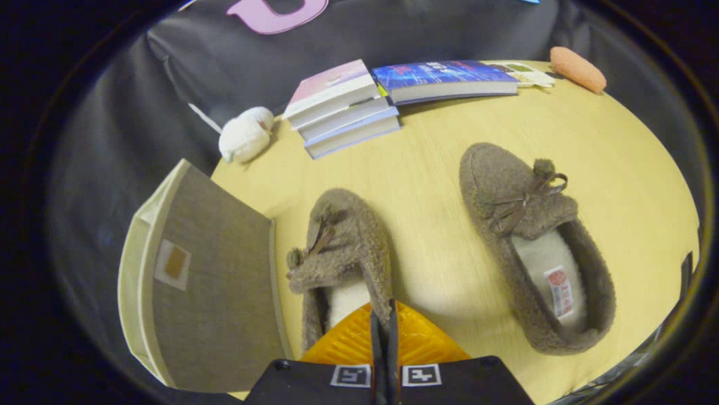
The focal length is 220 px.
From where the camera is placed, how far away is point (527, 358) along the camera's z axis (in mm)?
114

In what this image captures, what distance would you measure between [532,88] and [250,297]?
27.46 inches

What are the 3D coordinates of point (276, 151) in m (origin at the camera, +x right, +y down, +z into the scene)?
(-0.198, -0.140, 0.498)

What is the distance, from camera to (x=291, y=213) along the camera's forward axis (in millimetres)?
347

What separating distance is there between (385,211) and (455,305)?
15.3cm

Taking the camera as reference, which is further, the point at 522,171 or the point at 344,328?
the point at 522,171

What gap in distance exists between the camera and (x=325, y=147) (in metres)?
0.397

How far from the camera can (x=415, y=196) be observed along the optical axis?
27.7 cm

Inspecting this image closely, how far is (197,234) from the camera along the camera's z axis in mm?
186

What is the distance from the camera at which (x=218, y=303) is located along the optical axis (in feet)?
0.546

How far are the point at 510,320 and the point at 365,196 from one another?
24.8 cm

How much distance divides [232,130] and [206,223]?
368 mm

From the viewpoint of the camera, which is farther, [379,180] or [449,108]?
[449,108]

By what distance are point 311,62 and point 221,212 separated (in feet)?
2.238

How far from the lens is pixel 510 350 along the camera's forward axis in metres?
0.129

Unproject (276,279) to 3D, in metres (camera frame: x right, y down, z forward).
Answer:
(-0.117, 0.117, 0.278)

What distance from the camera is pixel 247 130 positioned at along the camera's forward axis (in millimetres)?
465

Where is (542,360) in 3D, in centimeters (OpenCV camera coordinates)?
(17.0, 17.2, 10.4)

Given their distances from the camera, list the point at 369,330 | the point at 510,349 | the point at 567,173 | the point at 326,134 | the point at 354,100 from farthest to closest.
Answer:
the point at 326,134 → the point at 354,100 → the point at 567,173 → the point at 510,349 → the point at 369,330

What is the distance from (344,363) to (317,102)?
1.263 ft

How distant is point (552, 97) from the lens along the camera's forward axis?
0.308 meters

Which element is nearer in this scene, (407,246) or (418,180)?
(407,246)

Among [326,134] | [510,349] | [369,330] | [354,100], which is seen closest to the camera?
[369,330]
